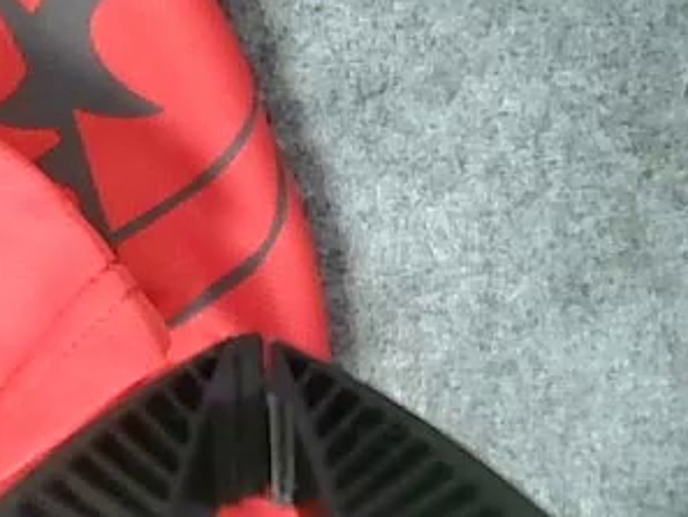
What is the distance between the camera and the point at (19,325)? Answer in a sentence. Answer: The depth is 19.4cm.
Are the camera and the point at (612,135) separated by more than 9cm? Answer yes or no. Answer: yes
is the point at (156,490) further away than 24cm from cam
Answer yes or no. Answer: no
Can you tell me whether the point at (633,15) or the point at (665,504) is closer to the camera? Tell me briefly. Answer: The point at (633,15), I think.
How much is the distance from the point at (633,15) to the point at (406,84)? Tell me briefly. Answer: Just about 4.9cm.
